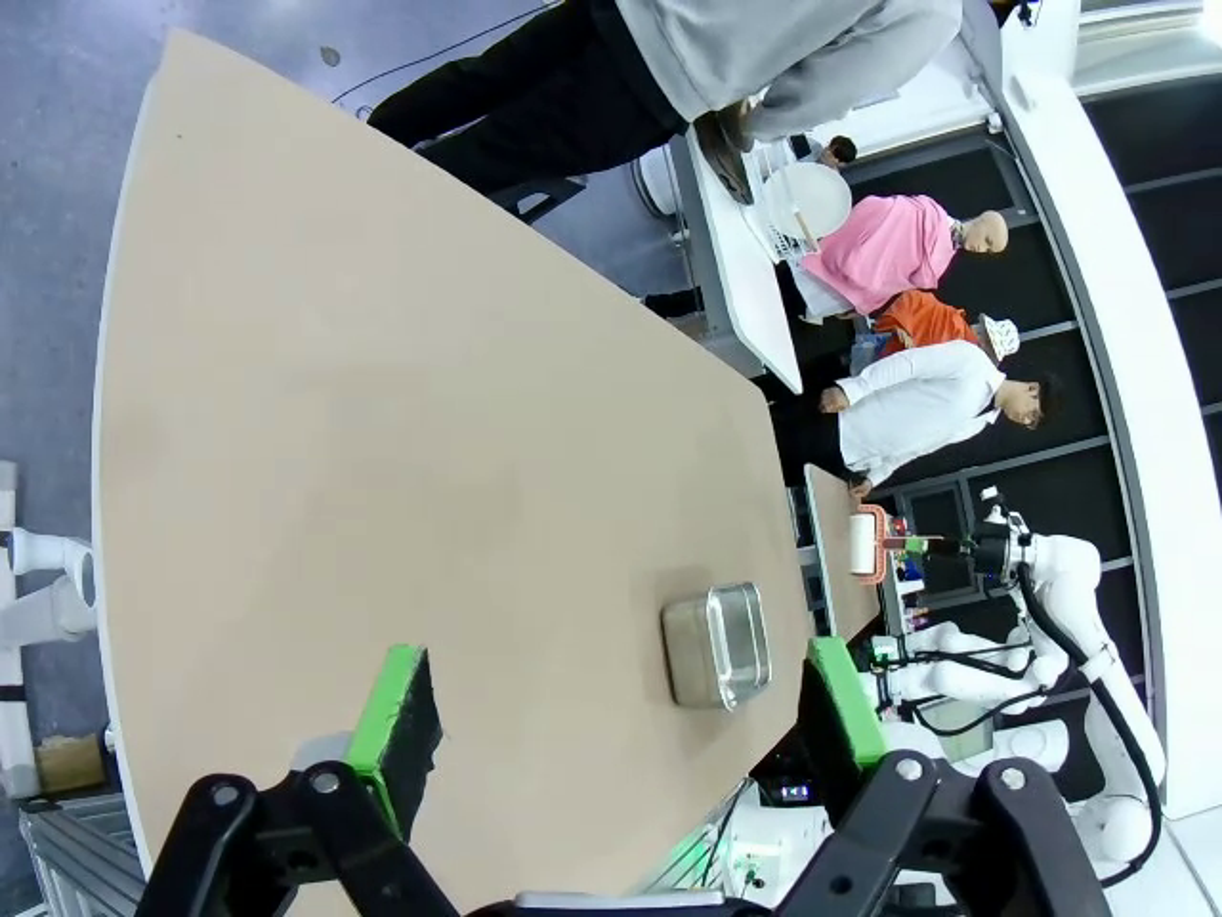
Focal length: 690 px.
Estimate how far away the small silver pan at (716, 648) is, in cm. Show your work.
True span ≈ 11.6 cm
Edges: (708, 591), (725, 709)
Span in pixels = √((725 − 708)² + (709 − 591)²) = 119 px
Depth = focal length × true span / span in pixels = 690 × 11.6 / 119 = 67.3 cm
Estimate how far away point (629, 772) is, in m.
0.557
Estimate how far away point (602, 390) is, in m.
0.677
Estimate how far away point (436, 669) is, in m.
0.393
